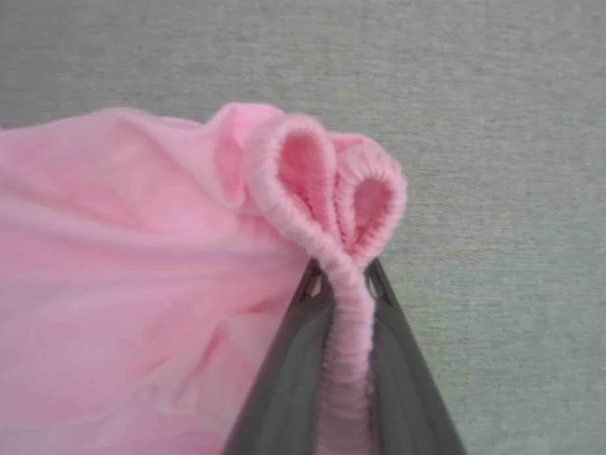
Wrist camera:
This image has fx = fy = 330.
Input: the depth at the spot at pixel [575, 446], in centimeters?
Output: roughly 12.1 cm
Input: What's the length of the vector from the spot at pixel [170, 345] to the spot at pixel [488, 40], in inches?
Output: roughly 6.5 in
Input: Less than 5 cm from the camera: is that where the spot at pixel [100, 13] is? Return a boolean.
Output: false
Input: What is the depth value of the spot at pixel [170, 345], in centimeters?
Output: roughly 11.9 cm
